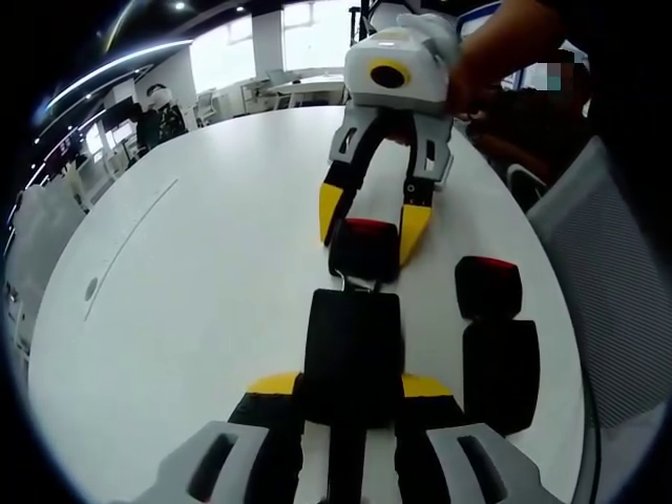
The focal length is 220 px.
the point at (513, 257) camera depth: 0.18 m
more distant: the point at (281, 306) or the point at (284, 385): the point at (281, 306)
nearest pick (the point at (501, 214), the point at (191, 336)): the point at (191, 336)
